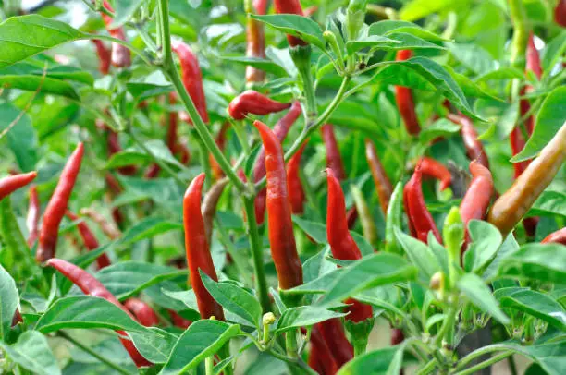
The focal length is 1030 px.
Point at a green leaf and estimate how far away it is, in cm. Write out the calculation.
Location: (85, 315)
Edge pixels: (43, 314), (144, 327)
Apparent size = √((144 - 43)² + (327 - 314)²) = 102 px
Actual size ≈ 3.9 cm
Distance from the camera = focal length × actual size / apparent size = 1030 × 3.9 / 102 = 39.4 cm
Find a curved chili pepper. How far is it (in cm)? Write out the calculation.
Location: (279, 213)
Edge pixels: (263, 123), (290, 287)
Apparent size = √((290 - 263)² + (287 - 123)²) = 166 px
Actual size ≈ 7.1 cm
Distance from the camera = focal length × actual size / apparent size = 1030 × 7.1 / 166 = 44.1 cm
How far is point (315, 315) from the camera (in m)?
0.40
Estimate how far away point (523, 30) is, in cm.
58.8
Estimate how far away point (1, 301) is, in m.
0.40
